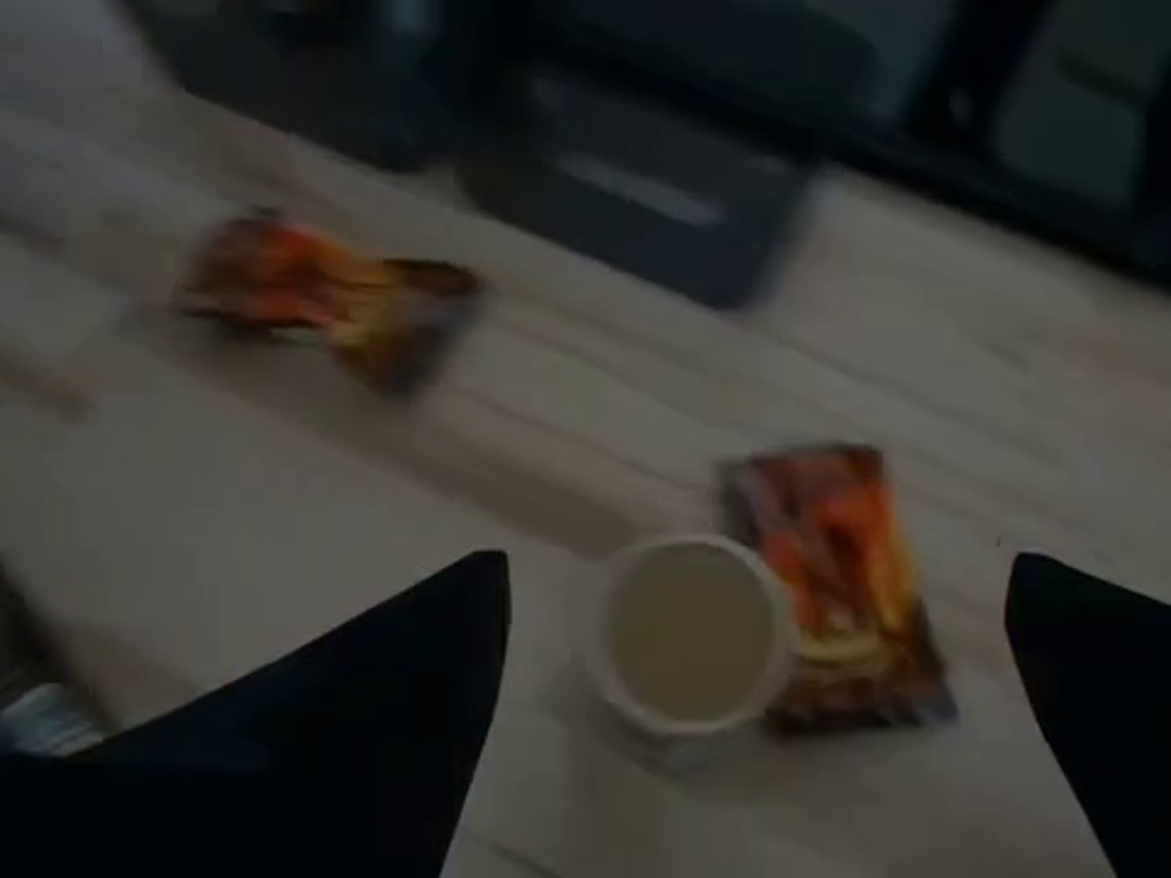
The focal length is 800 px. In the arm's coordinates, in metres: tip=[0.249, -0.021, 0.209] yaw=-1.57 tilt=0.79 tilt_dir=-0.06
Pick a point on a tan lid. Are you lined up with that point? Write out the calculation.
Tan lid: pixel (689, 632)
Spot straight below the gripper: (706, 695)
Offset right in the picture ≈ -0.005 m
Offset up in the picture ≈ 0.018 m
Picture right, in the arm's axes = (cos(yaw), sin(yaw)) = (cos(-1.57), sin(-1.57)) = (0.001, -1.000)
Picture up, in the arm's axes = (-sin(yaw), cos(yaw)) = (1.000, 0.001)
Move = offset right × picture right + offset up × picture up = -0.005 × (0.001, -1.000) + 0.018 × (1.000, 0.001) = (0.018, 0.005) m
Goal = tip + move = (0.249, -0.021) + (0.018, 0.005) = (0.267, -0.016) m
Length of the move = √(0.018² + 0.005²) = 0.019 m
Lined up (within 0.02 m)? 0.019 < 0.02, so yes
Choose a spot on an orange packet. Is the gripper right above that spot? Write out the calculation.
Orange packet: pixel (847, 586)
Spot straight below the gripper: (706, 695)
Offset right in the picture ≈ 0.068 m
Offset up in the picture ≈ 0.058 m
Picture right, in the arm's axes = (cos(yaw), sin(yaw)) = (cos(-1.57), sin(-1.57)) = (0.001, -1.000)
Picture up, in the arm's axes = (-sin(yaw), cos(yaw)) = (1.000, 0.001)
Move = offset right × picture right + offset up × picture up = 0.068 × (0.001, -1.000) + 0.058 × (1.000, 0.001) = (0.058, -0.068) m
Goal = tip + move = (0.249, -0.021) + (0.058, -0.068) = (0.307, -0.089) m
Length of the move = √(0.058² + (-0.068)²) = 0.089 m
Lined up (within 0.02 m)? 0.089 ≥ 0.02, so no
